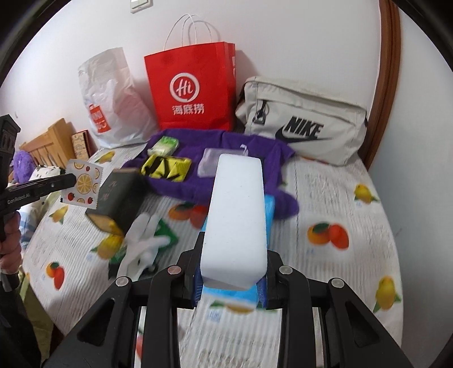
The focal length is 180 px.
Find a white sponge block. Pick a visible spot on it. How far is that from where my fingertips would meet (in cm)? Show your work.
Where the fingertips would meet: pixel (231, 240), depth: about 12.9 cm
White sponge block: pixel (233, 262), depth: about 7.6 cm
Ahead = object depth - fingertip depth = 7.6 - 12.9 = -5.3 cm
Right of the fingertips: about 0.1 cm
Down from the fingertips: about -0.4 cm
Distance = sqrt(ahead^2 + right^2 + down^2) = sqrt((-5.3)^2 + 0.1^2 + (-0.4)^2) = 5.3 cm
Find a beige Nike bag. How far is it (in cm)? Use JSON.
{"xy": [323, 127], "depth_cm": 35.2}
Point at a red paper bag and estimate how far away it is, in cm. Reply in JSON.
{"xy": [192, 81], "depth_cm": 37.3}
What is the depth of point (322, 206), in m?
0.305
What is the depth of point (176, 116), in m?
0.457
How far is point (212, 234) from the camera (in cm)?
8.8
